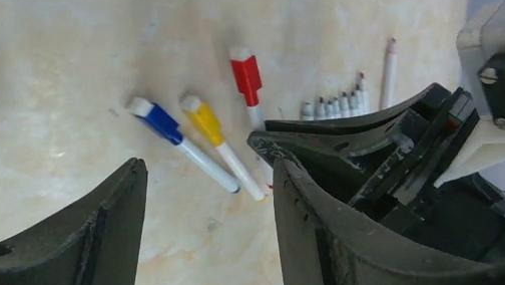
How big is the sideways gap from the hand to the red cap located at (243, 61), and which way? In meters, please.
right by 0.023 meters

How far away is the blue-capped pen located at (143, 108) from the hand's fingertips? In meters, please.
0.107 meters

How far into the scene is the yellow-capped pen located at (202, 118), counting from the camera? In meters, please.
0.275 meters

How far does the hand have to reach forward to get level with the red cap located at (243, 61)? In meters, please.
0.125 meters

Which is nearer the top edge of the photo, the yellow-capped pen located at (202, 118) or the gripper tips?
the yellow-capped pen located at (202, 118)

